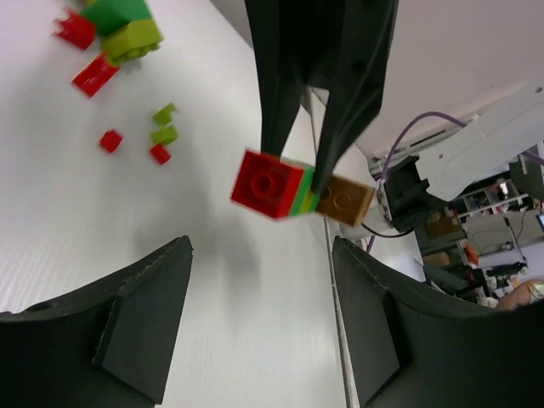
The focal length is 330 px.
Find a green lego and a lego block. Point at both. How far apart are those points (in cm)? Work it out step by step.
Green lego: at (165, 135), depth ~ 28.6 cm
Lego block: at (99, 72), depth ~ 25.2 cm
Gap in the image plane ~ 5.8 cm
Depth gap = 28.6 - 25.2 = 3.4 cm
Total distance = sqrt(gap in the image plane**2 + depth gap**2) = sqrt(5.8**2 + 3.4**2) = 6.7 cm
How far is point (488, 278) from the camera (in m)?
2.36
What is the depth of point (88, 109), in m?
0.24
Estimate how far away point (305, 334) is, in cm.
36.7
